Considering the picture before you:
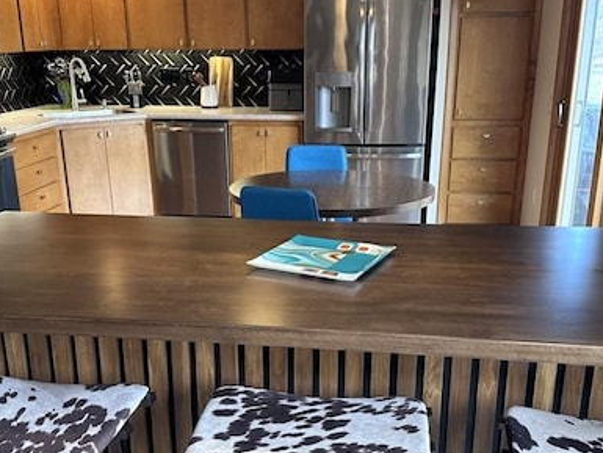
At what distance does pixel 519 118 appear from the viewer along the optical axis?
15.8 feet

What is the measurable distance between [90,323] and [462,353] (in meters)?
0.77

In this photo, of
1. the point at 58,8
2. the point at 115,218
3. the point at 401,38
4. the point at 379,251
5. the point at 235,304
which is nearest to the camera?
the point at 235,304

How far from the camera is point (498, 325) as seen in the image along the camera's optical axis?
1336 mm

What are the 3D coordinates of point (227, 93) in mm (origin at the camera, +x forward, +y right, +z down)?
(5700, -623, -1117)

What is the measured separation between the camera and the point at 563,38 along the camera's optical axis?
13.5 ft

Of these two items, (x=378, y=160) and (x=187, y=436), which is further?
(x=378, y=160)

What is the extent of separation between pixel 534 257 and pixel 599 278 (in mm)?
188

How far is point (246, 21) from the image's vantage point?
5.35 m

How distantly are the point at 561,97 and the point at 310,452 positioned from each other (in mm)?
3461

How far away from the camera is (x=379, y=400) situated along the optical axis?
4.88 ft

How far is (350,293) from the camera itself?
4.98ft

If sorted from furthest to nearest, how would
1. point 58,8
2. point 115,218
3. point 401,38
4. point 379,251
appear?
1. point 58,8
2. point 401,38
3. point 115,218
4. point 379,251

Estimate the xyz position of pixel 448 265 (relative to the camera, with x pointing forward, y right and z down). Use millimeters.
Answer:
(1706, 377, 102)

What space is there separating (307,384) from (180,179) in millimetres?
4011

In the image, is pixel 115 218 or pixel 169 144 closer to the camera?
pixel 115 218

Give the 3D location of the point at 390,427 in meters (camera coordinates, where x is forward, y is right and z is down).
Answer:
(1.36, 0.18, 0.42)

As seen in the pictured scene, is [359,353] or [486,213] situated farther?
[486,213]

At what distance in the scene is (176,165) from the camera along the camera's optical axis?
213 inches

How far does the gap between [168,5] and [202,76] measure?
2.09 feet

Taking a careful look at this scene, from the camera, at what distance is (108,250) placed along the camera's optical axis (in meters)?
1.85

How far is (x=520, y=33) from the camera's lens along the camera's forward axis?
4683 mm

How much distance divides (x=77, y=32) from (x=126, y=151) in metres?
1.17
